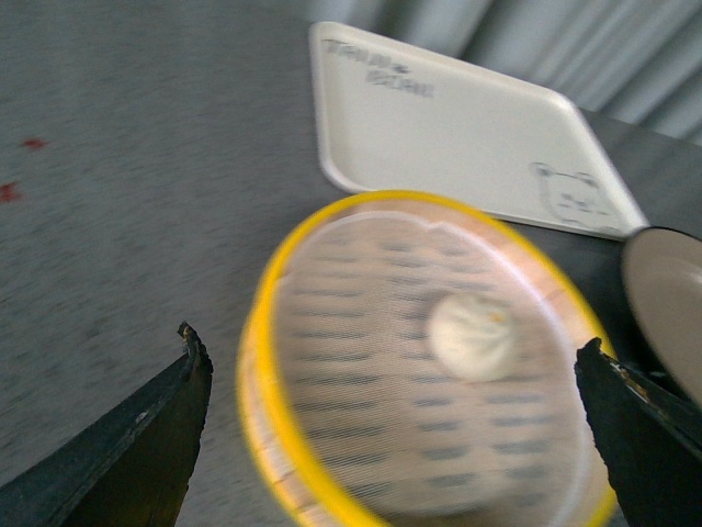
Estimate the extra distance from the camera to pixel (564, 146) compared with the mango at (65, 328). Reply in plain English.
No mango in view, so I can't say.
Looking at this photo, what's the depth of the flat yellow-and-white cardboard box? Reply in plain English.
There isn't a flat yellow-and-white cardboard box in this view.
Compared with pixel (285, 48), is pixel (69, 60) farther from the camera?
No
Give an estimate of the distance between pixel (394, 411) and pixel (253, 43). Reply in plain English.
Around 0.424m, point to point.
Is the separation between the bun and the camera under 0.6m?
Yes
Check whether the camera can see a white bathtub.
No
